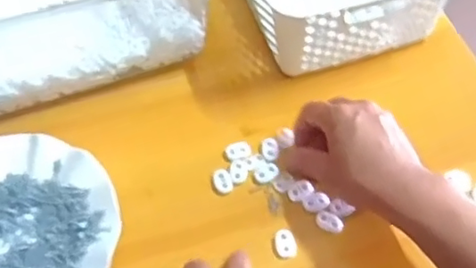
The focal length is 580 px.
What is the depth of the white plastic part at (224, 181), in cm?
52.1
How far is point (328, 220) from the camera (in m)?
0.489
